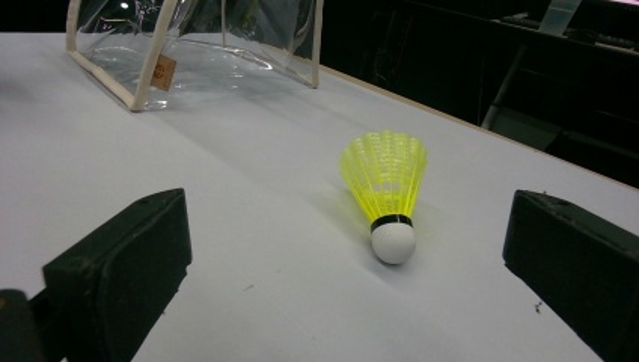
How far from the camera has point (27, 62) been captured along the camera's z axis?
371 mm

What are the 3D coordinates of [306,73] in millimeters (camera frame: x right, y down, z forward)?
(-18, -158, 484)

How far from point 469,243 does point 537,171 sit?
19.0 cm

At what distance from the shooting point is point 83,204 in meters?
0.201

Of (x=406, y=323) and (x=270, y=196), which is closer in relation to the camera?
(x=406, y=323)

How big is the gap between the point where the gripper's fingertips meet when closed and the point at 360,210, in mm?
136

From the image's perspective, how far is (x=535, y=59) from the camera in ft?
4.358

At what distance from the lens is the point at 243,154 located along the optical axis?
0.934 feet

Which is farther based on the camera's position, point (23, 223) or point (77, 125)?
point (77, 125)

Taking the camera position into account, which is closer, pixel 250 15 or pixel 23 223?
pixel 23 223

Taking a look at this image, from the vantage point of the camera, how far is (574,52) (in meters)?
1.171

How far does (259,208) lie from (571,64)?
1.475 m

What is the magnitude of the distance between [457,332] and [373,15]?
6.226ft

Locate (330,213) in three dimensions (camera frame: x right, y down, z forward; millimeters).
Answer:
(9, 24, 237)

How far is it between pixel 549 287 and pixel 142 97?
341mm

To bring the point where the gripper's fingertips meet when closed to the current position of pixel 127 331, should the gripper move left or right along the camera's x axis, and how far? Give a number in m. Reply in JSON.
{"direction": "left", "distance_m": 0.045}

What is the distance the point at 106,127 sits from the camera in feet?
0.930

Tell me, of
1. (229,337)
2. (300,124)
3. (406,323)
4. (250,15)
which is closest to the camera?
(229,337)

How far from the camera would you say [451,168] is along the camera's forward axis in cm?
33.0

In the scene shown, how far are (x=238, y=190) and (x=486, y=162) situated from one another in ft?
0.883

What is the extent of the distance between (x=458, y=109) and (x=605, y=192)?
4.887ft

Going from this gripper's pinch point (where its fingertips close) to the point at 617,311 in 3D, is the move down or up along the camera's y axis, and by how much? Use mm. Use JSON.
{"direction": "down", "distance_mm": 19}

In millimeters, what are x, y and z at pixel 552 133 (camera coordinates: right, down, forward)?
(1005, -202, 1401)

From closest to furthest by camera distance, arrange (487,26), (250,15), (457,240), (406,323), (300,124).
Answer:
(406,323) < (457,240) < (300,124) < (250,15) < (487,26)

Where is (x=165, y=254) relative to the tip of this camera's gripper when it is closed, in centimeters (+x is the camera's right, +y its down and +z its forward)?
(-4.4, 1.0, -3.8)

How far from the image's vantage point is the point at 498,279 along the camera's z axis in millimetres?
209

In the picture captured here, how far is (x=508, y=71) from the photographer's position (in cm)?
144.3
